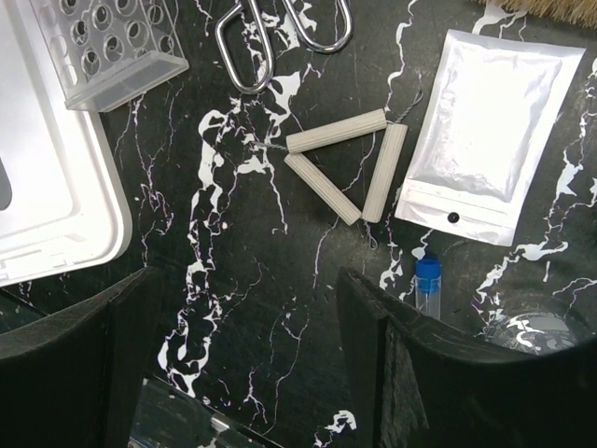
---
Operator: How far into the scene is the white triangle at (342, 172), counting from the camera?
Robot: It's about 239 millimetres away.
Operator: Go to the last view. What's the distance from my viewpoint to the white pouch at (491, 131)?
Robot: It's roughly 208 millimetres from the lens.
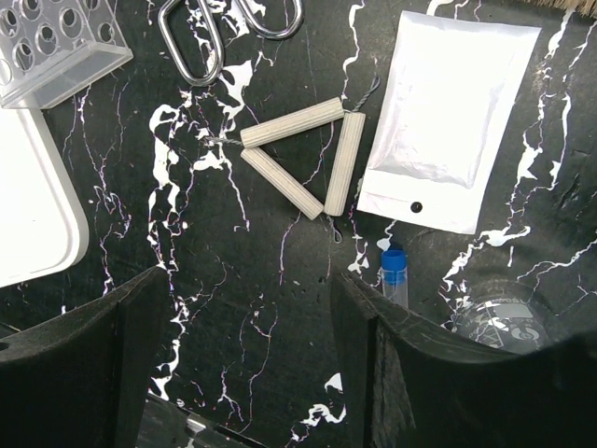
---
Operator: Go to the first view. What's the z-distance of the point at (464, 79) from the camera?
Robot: Roughly 207 millimetres from the viewpoint.
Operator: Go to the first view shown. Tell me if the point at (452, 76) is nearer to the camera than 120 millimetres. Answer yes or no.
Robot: No.
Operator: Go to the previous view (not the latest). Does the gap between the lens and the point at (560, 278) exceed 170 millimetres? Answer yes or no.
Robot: Yes.
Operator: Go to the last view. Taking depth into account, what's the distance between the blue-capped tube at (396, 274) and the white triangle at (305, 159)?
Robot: About 80 millimetres.
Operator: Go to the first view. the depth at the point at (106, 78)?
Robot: Approximately 233 millimetres.
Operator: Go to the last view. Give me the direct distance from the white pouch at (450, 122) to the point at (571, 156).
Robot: About 57 millimetres.
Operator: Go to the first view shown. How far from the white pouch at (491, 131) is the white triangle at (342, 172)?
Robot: About 78 millimetres.
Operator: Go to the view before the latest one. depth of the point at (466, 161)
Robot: About 214 millimetres.
